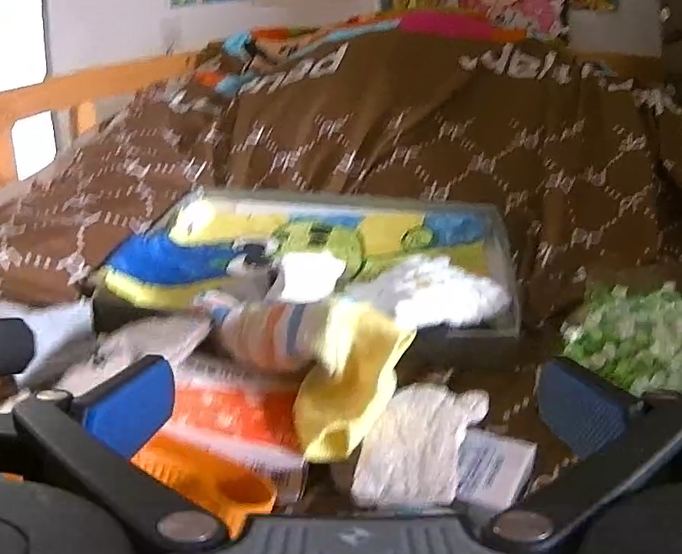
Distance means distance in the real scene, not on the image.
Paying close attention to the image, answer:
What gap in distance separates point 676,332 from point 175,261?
0.455 metres

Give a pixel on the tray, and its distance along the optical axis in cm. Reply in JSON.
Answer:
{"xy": [496, 228], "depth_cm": 58.0}

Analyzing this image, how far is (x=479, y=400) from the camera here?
0.322m

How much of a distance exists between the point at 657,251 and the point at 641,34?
77.0 cm

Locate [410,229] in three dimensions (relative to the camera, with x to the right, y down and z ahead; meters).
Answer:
(0.075, -0.051, 0.612)

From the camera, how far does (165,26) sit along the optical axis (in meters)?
1.315

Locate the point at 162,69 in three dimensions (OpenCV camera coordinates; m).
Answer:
(-0.351, -0.398, 1.023)

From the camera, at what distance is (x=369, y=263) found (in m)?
0.566

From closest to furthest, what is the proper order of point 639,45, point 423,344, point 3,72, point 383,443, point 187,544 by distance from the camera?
1. point 187,544
2. point 383,443
3. point 423,344
4. point 639,45
5. point 3,72

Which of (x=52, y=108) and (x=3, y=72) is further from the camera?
(x=3, y=72)

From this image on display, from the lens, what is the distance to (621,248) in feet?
1.706

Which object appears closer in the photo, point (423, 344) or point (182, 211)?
point (423, 344)

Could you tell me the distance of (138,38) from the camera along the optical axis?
1.353 metres

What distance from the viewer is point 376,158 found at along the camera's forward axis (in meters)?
0.685

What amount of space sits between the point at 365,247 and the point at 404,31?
41.3cm

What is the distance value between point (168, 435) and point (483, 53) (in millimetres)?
685

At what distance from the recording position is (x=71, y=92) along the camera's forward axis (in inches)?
31.06

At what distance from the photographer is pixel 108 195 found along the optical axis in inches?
22.93
